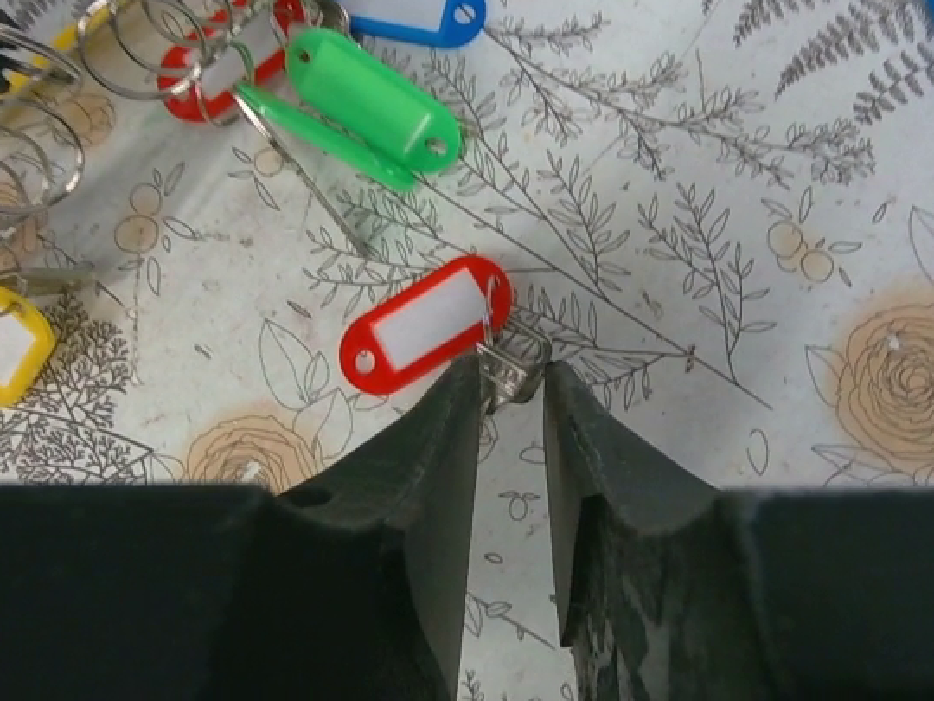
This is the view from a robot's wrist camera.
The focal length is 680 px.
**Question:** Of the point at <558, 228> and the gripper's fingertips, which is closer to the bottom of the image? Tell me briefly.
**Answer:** The gripper's fingertips are nearer the bottom of the image than the point at <558, 228>.

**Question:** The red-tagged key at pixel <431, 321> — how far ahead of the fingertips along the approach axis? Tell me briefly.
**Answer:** Close to 25 mm.

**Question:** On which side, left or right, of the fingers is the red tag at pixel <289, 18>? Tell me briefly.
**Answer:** The red tag at pixel <289, 18>? left.

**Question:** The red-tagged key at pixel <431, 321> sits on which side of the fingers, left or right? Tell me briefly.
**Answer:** From what I can see, left.

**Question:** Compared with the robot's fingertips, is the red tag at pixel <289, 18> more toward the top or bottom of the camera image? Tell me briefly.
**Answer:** The red tag at pixel <289, 18> is closer to the top edge than the robot's fingertips.

